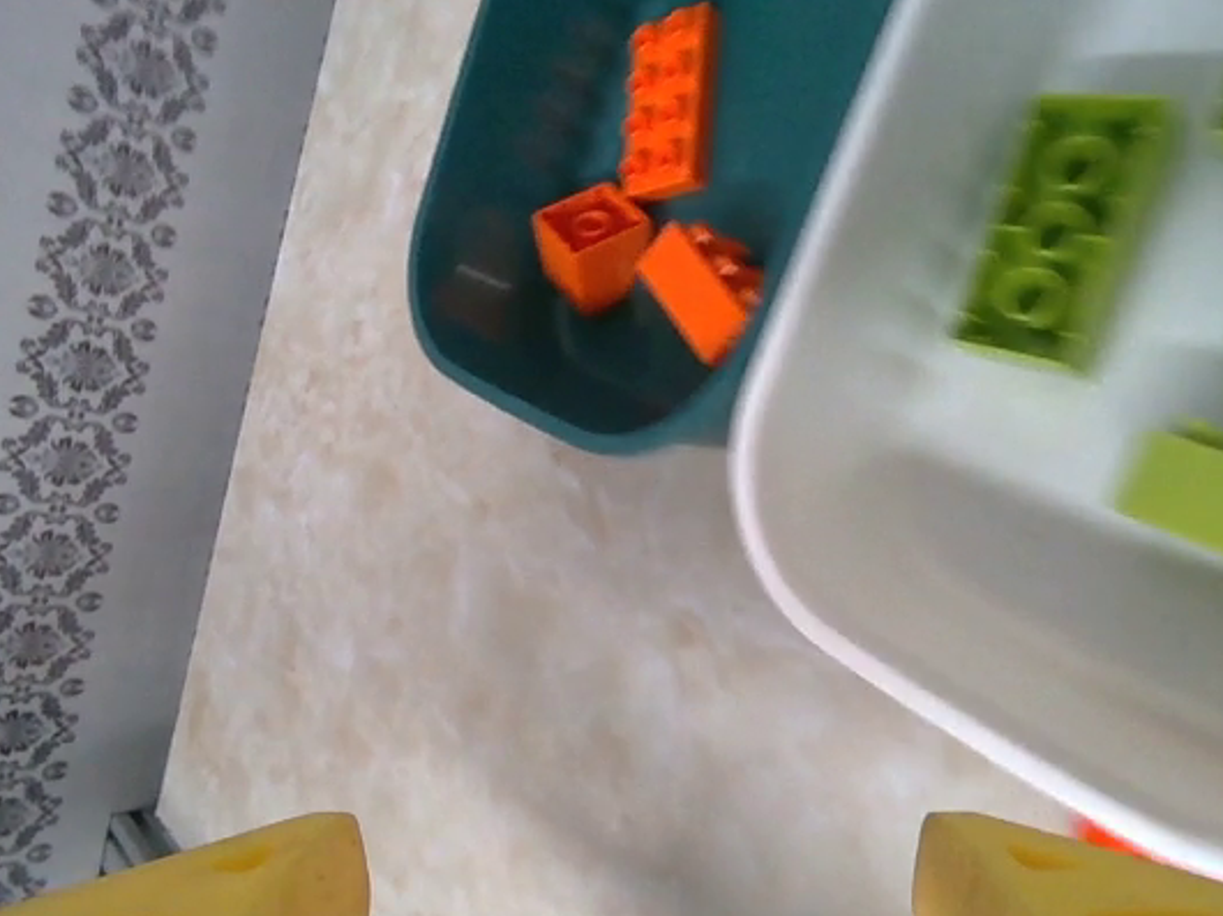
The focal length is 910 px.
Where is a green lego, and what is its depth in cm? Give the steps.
Position in the image: (1088, 171)
Edge pixels: (1021, 357), (1113, 98)
Apparent size = √((1113 − 1021)² + (357 − 98)²) = 275 px
Real size ≈ 6.2 cm
Distance = focal length × real size ÷ apparent size = 910 × 6.2 ÷ 275 = 20.5 cm
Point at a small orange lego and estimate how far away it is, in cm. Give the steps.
Position in the image: (591, 234)
Edge pixels: (573, 196), (624, 297)
Apparent size = √((624 − 573)² + (297 − 196)²) = 113 px
Real size ≈ 4.2 cm
Distance = focal length × real size ÷ apparent size = 910 × 4.2 ÷ 113 = 33.8 cm
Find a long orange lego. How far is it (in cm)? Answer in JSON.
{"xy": [698, 273], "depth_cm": 27.7}
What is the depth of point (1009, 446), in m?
0.241
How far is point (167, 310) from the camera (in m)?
0.570
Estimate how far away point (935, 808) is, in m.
0.248
